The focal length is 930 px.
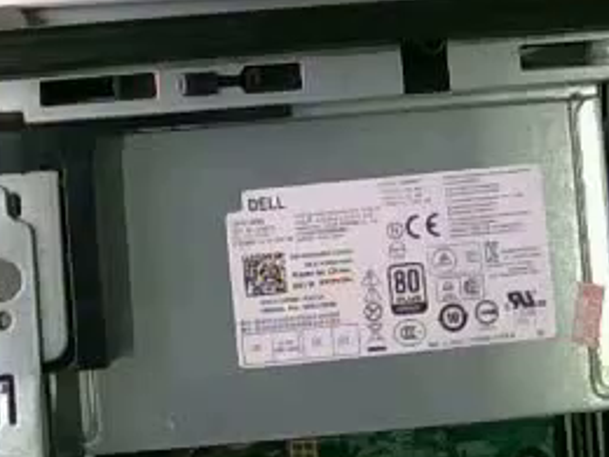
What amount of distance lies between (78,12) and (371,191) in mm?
202

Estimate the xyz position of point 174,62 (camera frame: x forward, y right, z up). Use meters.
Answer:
(0.211, -0.030, 0.038)

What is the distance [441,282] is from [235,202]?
53 millimetres

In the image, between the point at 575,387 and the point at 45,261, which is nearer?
the point at 45,261

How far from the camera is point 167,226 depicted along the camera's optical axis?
0.728 ft

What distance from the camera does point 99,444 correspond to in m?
0.224

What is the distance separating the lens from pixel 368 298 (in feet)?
0.741

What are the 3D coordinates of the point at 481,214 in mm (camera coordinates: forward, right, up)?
(225, 43, 4)

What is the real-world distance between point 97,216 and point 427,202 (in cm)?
7.8

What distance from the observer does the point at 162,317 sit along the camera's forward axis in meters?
0.223

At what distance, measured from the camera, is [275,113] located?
0.719ft

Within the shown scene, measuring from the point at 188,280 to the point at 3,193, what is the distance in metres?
0.048

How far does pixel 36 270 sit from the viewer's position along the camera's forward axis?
8.23 inches

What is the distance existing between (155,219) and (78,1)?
18.6cm

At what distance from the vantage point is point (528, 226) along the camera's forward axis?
8.90 inches

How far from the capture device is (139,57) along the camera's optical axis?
0.210m

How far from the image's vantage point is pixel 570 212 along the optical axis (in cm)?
22.6

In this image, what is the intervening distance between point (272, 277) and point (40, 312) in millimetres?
54

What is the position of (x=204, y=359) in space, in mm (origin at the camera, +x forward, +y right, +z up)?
(225, -24, -31)
